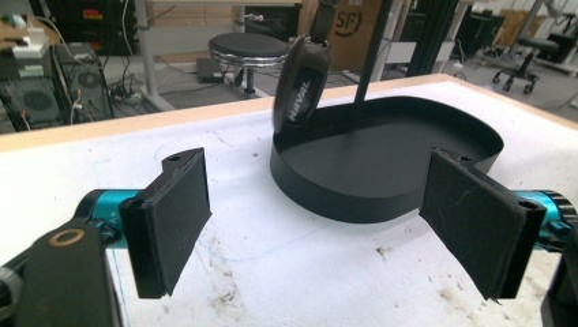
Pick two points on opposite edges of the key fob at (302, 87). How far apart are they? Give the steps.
Actual span ≈ 3.8 cm
Edge pixels: (280, 81), (321, 92)
Apparent span = √((321 - 280)² + (92 - 81)²) = 42 px
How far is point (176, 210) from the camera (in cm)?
7.9
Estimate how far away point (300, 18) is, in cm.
271.4
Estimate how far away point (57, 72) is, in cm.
121.6
